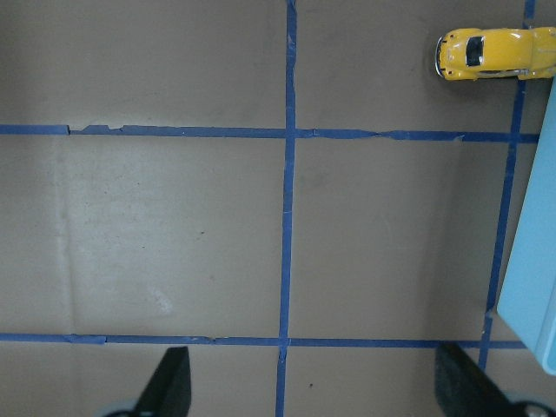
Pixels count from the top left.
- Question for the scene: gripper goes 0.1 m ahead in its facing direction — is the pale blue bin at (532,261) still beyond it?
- yes
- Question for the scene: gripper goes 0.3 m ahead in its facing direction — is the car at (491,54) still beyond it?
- no
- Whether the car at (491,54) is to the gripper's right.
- yes
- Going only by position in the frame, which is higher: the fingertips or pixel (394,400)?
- the fingertips
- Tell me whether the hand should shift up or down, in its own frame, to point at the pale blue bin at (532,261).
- down
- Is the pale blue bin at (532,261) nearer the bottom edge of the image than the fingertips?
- no
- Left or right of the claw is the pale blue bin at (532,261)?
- right
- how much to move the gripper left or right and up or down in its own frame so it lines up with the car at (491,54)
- 0.183 m right / 0.176 m up
